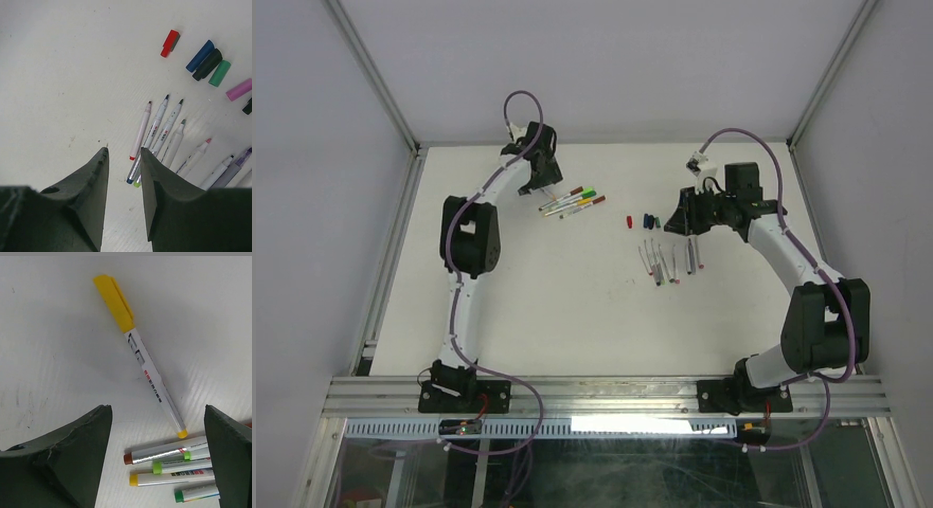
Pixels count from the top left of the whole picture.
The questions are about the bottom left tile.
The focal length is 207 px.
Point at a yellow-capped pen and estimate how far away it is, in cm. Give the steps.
Position in the image: (146, 361)
Edge pixels: (101, 275), (187, 434)
Size in the image = sqrt((187 - 101)**2 + (434 - 275)**2) = 181 px
True size ~ 14.3 cm
Distance from the camera = focal length * true size / size in the image = 207 * 14.3 / 181 = 16.4 cm
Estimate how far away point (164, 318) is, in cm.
16.0
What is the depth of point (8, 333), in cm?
15.2
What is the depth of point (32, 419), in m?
0.169
